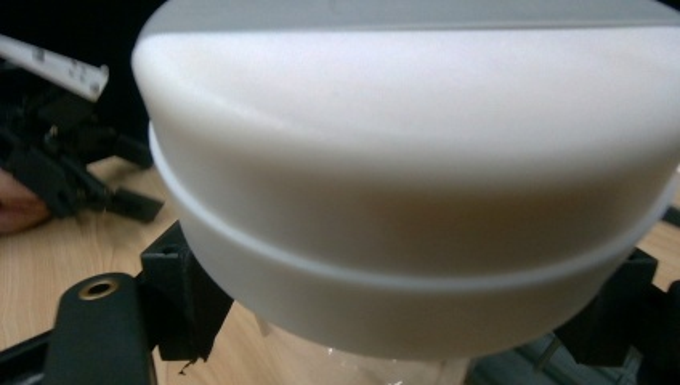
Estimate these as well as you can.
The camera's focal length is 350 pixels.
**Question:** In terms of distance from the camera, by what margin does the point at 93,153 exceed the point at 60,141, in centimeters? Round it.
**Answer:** About 5 cm

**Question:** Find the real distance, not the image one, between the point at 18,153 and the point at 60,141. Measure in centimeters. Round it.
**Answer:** About 3 cm

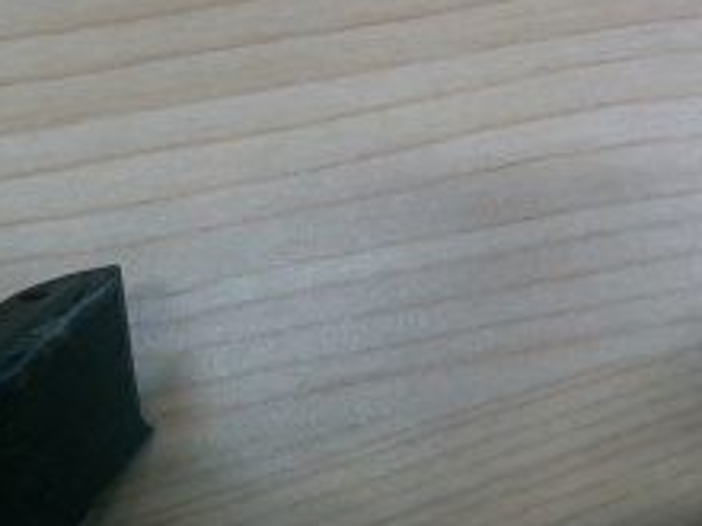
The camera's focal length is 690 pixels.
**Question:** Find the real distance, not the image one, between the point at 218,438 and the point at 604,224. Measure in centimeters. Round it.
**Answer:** About 6 cm

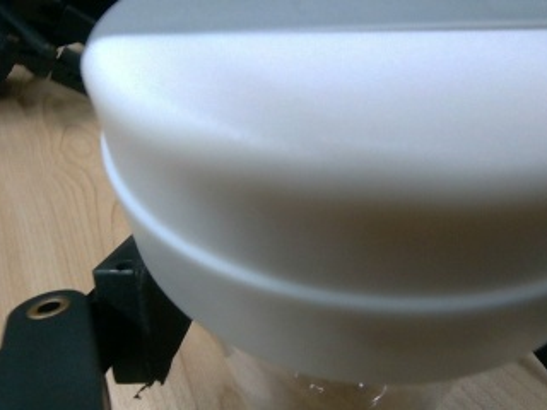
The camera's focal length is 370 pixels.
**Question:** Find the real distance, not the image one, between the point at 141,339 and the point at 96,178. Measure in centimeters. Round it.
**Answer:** About 17 cm

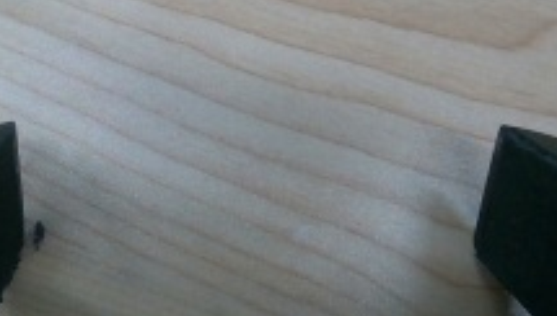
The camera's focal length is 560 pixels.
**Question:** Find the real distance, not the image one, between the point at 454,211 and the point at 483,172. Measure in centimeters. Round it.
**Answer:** About 1 cm

